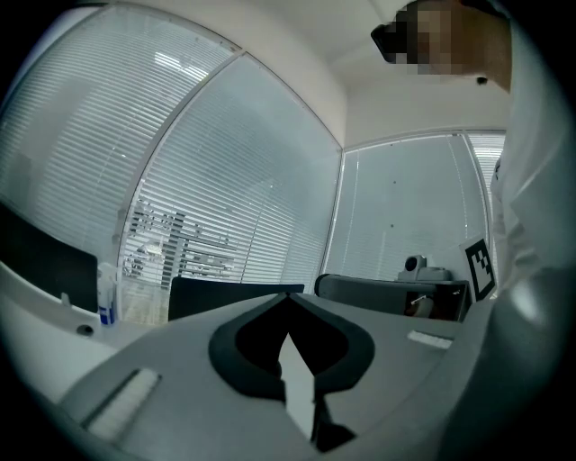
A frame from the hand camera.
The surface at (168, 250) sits 0.422 metres from the camera.
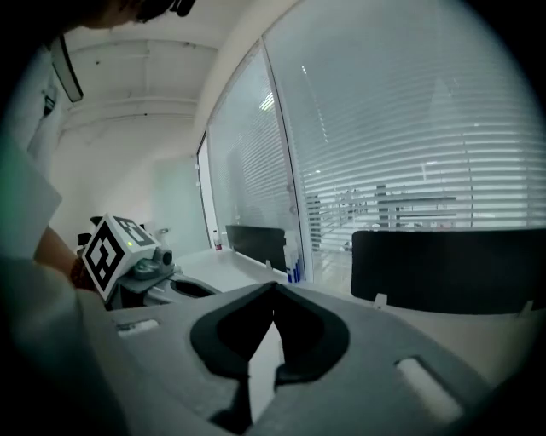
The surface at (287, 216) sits 0.594 metres from the camera.
